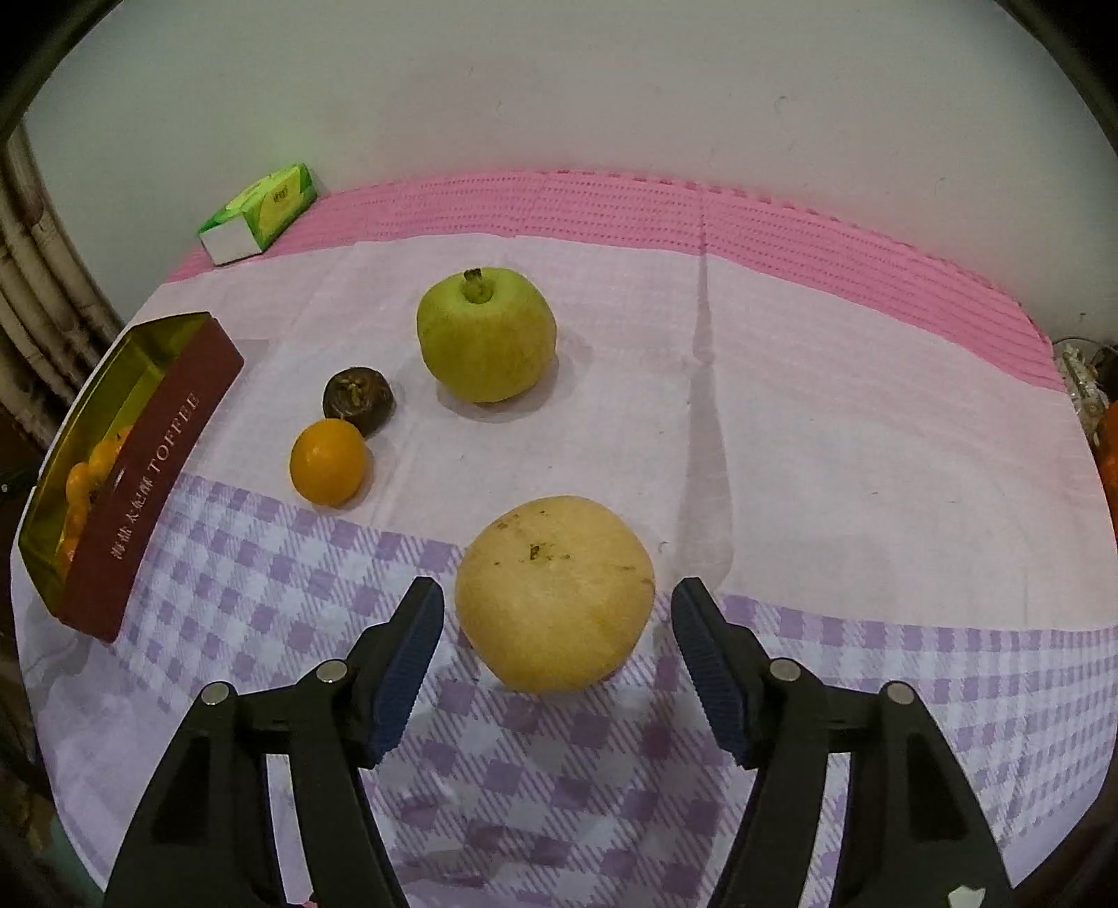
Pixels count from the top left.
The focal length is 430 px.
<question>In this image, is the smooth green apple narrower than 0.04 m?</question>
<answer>no</answer>
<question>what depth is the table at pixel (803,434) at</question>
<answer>about 0.195 m</answer>
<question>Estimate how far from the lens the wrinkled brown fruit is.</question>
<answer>about 0.196 m</answer>
